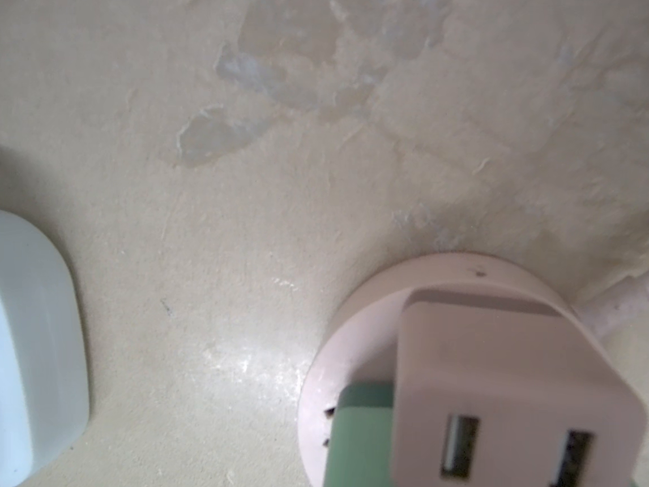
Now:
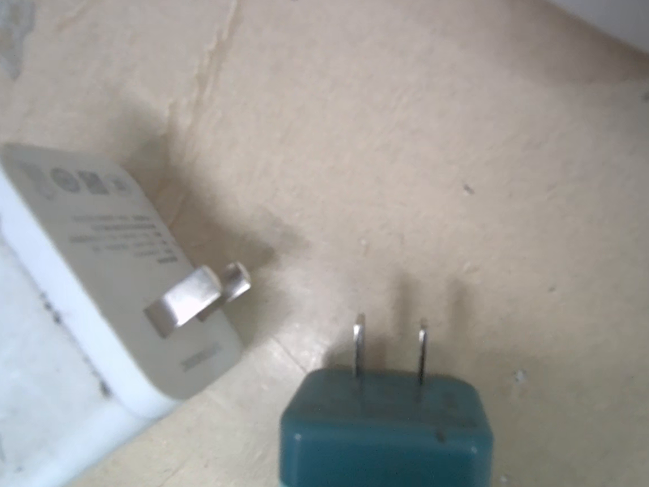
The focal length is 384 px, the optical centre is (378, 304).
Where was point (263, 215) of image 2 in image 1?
out of view
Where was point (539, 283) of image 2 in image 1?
out of view
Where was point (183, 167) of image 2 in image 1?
out of view
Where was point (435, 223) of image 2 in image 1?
out of view
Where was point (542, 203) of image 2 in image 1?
out of view
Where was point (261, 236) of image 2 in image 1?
out of view
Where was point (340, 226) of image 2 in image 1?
out of view
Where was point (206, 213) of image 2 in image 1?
out of view
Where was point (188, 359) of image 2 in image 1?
out of view
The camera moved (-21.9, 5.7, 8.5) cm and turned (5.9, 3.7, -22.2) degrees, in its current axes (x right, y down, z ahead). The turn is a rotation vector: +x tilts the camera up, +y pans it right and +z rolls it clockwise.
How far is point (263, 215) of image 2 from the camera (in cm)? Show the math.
Same point in image 1: out of view, so can't triangulate
Depth ≈ 9.2 cm
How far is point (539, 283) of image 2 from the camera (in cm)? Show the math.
Same point in image 1: out of view, so can't triangulate
Depth ≈ 8.6 cm
